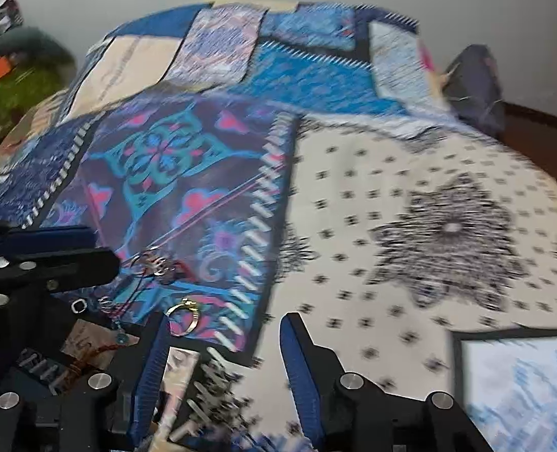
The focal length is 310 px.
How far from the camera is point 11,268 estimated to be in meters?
0.088

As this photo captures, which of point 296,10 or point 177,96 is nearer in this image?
point 177,96

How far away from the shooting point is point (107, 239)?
204mm

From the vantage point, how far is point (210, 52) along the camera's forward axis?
1.782 feet

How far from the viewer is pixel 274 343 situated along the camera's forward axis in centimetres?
15.6

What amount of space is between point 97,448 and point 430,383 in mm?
108

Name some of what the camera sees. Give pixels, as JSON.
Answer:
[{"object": "small gold ring", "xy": [184, 313]}]

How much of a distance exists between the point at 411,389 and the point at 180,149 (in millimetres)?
225

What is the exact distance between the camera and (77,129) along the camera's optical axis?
276mm

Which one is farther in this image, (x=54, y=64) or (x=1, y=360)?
(x=54, y=64)

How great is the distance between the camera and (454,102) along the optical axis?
42.21 inches

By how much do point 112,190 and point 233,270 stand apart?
125 millimetres

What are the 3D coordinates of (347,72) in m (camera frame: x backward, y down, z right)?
(-0.520, -0.279, 0.136)

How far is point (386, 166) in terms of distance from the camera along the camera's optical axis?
0.219 metres

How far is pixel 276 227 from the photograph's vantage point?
0.202m

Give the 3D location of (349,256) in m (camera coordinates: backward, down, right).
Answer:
(-0.185, 0.018, 0.043)

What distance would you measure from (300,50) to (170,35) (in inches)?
11.59
